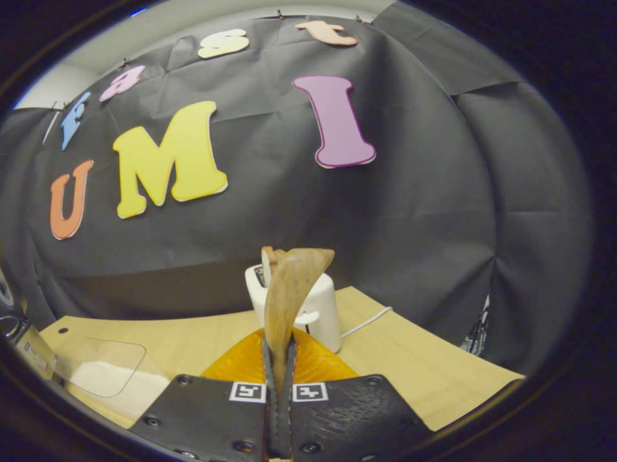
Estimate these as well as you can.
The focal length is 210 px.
Between the toaster at (x=315, y=311) and the point at (x=376, y=241), the lens is nearest to the toaster at (x=315, y=311).
As far as I can tell, the point at (x=388, y=264) is 547mm from the camera.
The point at (x=368, y=129) has a depth from the camera of 481mm.
As the crow flies, the toaster at (x=315, y=311) to the point at (x=388, y=264) is 359mm.
Seen from the camera, the point at (x=290, y=175) lies at a depth of 461mm.
